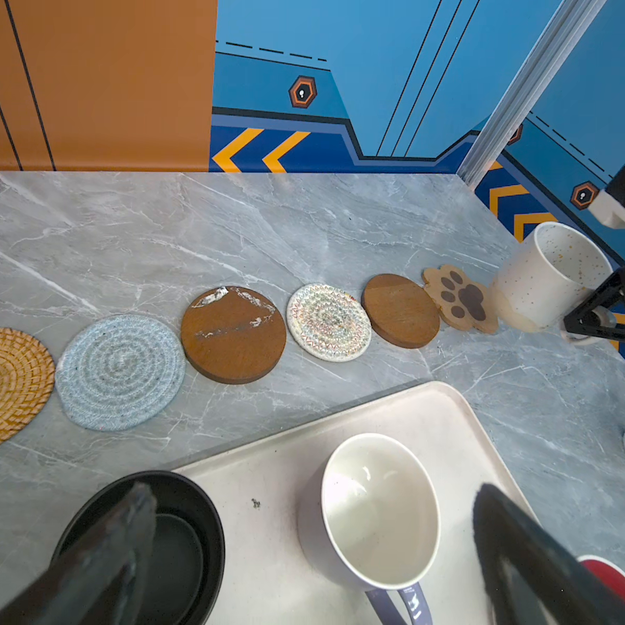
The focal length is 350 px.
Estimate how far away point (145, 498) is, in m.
0.090
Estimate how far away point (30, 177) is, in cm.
42.5
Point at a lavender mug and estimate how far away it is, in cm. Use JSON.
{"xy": [374, 520], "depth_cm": 30.2}
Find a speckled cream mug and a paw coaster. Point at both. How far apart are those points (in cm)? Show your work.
Speckled cream mug: pixel (542, 276), depth ≈ 35.6 cm
Paw coaster: pixel (459, 297), depth ≈ 52.1 cm
Gap across the image ≈ 2.4 cm
Depth gap = 52.1 - 35.6 = 16.5 cm
Total distance = sqrt(gap across the image^2 + depth gap^2) = sqrt(2.4^2 + 16.5^2) = 16.7 cm
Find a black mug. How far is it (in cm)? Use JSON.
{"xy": [180, 552], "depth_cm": 25.5}
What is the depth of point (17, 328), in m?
0.320
